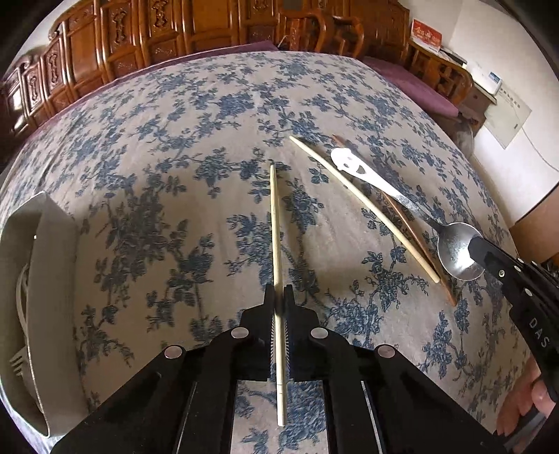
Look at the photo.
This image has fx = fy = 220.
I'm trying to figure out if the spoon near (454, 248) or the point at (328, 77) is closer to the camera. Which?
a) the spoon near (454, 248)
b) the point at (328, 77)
a
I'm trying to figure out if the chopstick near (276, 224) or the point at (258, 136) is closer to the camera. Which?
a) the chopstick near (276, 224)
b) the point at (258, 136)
a
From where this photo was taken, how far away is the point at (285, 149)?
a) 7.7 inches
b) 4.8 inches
a
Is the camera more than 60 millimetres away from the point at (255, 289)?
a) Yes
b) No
a
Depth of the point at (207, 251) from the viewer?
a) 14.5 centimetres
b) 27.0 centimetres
a
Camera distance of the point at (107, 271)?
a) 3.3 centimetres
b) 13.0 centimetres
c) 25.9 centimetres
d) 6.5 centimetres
b
